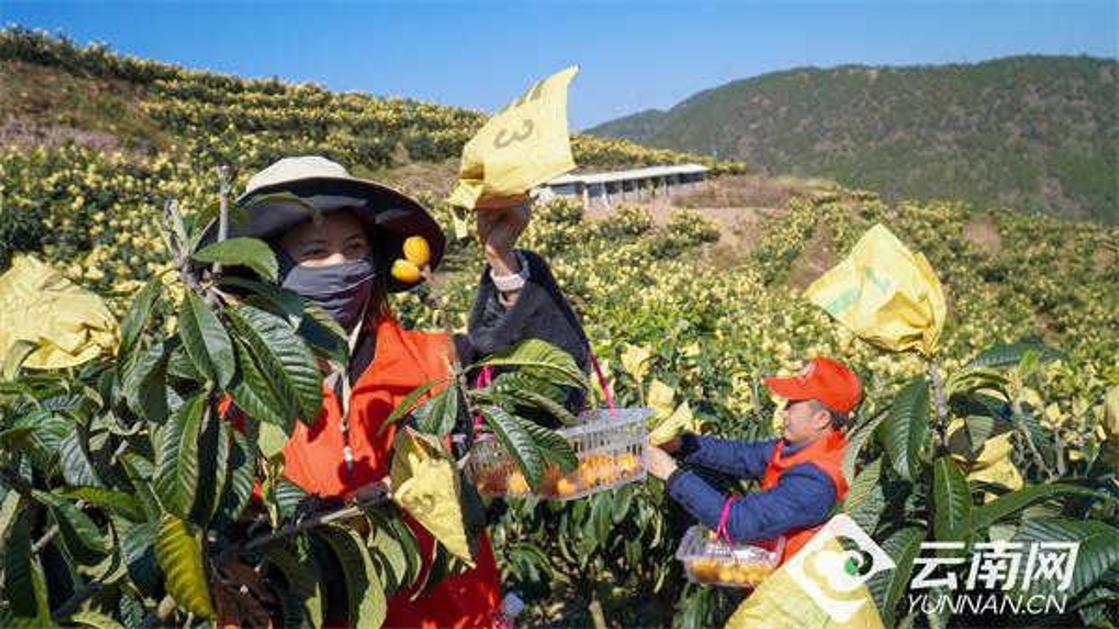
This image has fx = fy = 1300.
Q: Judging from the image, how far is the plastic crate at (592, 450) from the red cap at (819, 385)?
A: The distance is about 0.9 m.
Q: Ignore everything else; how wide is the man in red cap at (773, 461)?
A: It measures about 0.5 m.
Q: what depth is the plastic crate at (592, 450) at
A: 2.7 m.
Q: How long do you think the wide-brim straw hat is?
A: around 0.4 m
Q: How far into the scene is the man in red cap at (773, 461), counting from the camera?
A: Around 3.4 m.
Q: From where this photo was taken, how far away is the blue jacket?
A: It's about 3.2 m away.
